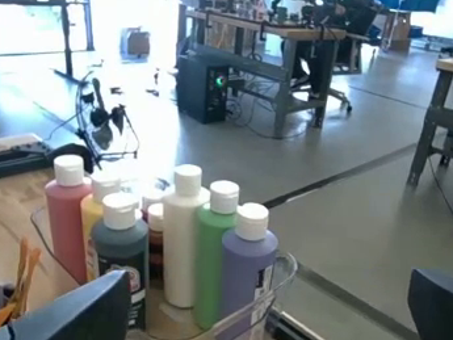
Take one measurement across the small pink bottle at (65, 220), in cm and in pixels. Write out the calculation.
Physical size ≈ 11.5 cm
Edges: (62, 264), (70, 155)
Apparent size = √((70 - 62)² + (264 - 155)²) = 109 px
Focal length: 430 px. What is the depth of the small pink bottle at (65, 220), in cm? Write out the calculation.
Distance from the camera = focal length · physical size / apparent size = 430 · 11.5 / 109 = 45.4 cm
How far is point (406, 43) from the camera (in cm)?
494.0
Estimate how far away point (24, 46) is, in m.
4.499
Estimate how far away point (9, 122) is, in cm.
311.9
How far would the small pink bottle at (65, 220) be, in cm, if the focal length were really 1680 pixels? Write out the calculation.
Distance from the camera = focal length · physical size / apparent size = 1680 · 11.5 / 109 = 177.2 cm
